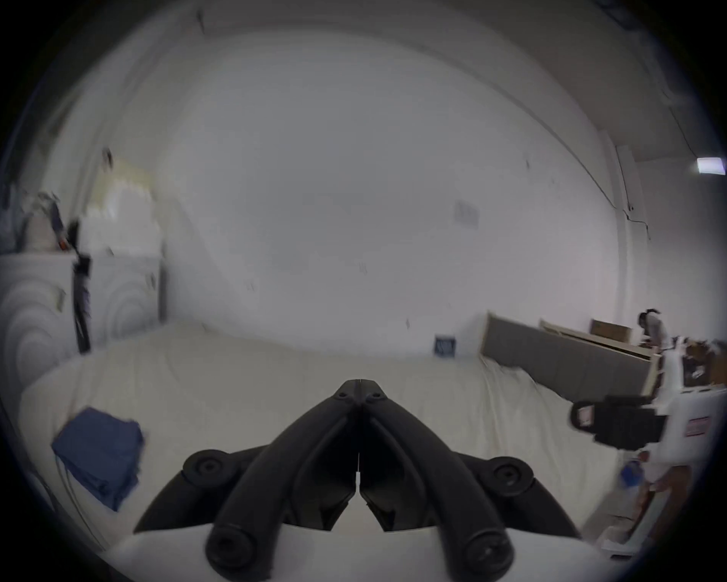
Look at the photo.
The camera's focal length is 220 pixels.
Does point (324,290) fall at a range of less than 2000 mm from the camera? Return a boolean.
true
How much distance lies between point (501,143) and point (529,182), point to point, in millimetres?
About 455 mm, straight-line.
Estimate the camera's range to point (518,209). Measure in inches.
Estimated at 57.8 in.
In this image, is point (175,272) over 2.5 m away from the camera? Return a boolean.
false
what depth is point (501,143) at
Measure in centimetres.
It's about 139.1 cm away.
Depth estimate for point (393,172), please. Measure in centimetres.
Looks like 124.1 cm.
